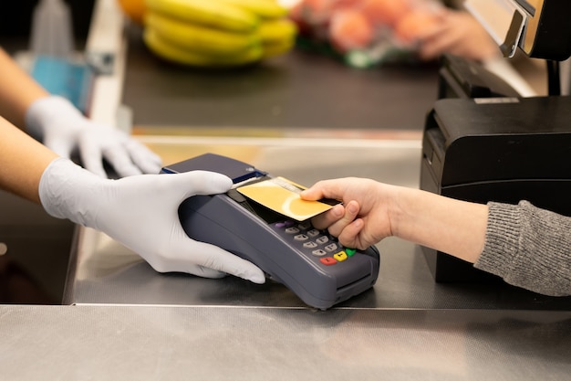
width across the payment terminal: 7.9 centimetres
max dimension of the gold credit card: 8.2 centimetres
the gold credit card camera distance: 106.6 centimetres
